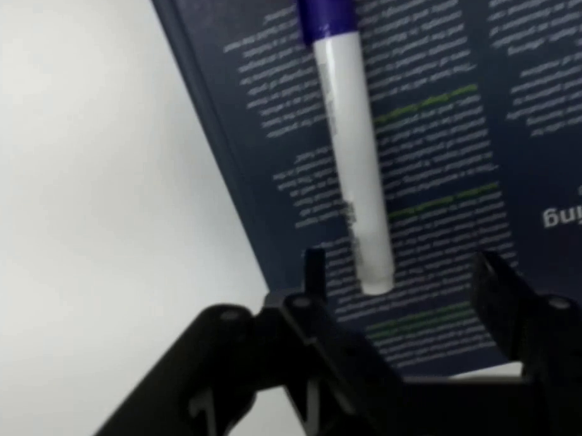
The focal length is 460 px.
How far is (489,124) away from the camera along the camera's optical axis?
16.5 cm

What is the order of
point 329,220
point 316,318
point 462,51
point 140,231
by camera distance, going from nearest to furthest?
point 316,318, point 462,51, point 329,220, point 140,231

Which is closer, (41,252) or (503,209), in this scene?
(503,209)

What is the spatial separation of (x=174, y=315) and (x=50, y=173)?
9.9 cm

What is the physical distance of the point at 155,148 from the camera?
0.23 m

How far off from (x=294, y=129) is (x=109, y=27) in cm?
10.8

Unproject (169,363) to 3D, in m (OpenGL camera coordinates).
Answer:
(-0.026, -0.031, -0.100)

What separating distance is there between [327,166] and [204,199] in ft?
0.28

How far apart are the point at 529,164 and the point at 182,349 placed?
138mm

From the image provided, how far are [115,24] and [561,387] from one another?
0.22 metres

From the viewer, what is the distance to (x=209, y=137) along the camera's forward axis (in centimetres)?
18.4

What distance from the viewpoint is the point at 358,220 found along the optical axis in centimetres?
16.6

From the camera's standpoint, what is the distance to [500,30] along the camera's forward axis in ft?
0.51

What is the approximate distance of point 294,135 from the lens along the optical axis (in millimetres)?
177

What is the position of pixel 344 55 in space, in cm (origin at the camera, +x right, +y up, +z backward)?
(1.7, 5.3, -15.1)

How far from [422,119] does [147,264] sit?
0.17 meters

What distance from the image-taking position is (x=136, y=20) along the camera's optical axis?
21.6 centimetres

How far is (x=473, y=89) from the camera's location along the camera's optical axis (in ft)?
0.53

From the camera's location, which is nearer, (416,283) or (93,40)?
(416,283)

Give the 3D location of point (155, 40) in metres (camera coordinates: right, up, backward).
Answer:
(-0.062, 0.082, -0.217)

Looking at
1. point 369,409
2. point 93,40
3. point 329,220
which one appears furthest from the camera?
point 93,40

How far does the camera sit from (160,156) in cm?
23.5
